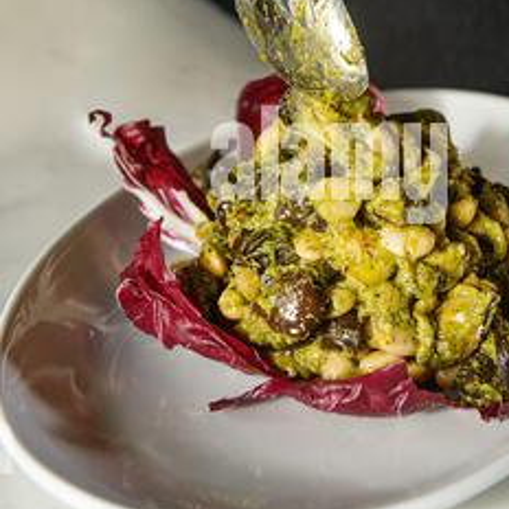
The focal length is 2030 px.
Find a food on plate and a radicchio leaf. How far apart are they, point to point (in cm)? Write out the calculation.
Food on plate: pixel (358, 257), depth ~ 87.5 cm
Radicchio leaf: pixel (176, 310), depth ~ 88.7 cm
Offset in the image plane ~ 8.3 cm
Depth offset = 88.7 - 87.5 = 1.2 cm
Total distance = sqrt(offset in the image plane**2 + depth offset**2) = sqrt(8.3**2 + 1.2**2) = 8.4 cm
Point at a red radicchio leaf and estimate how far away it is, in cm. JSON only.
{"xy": [365, 396], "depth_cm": 85.5}
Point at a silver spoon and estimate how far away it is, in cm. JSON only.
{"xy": [288, 3], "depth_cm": 95.3}
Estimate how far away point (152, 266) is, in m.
0.908
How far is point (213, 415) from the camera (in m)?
0.893
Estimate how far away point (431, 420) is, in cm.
87.1
